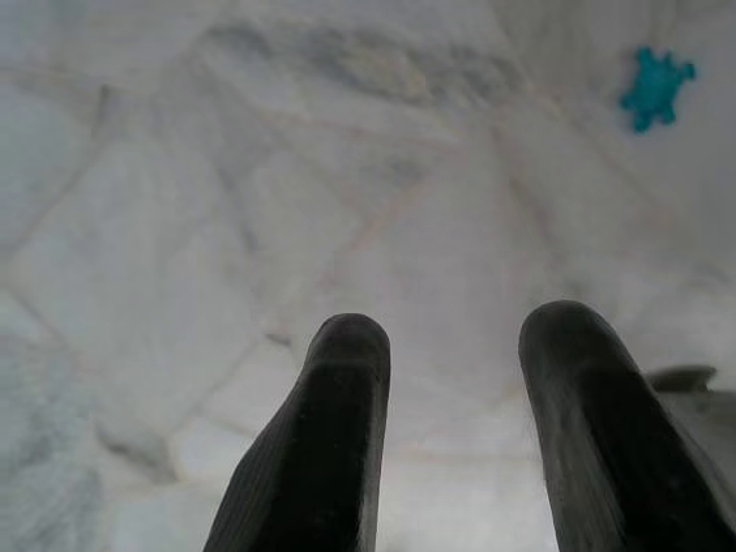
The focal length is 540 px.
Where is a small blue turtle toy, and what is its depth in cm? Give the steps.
Location: (650, 97)
Edge pixels: (643, 130), (669, 52)
Apparent size = sqrt((669 - 643)**2 + (130 - 52)**2) = 82 px
Actual size ~ 9.0 cm
Distance = focal length * actual size / apparent size = 540 * 9.0 / 82 = 59.3 cm
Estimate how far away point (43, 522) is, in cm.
67.9
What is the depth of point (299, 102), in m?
0.635
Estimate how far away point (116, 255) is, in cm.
66.4
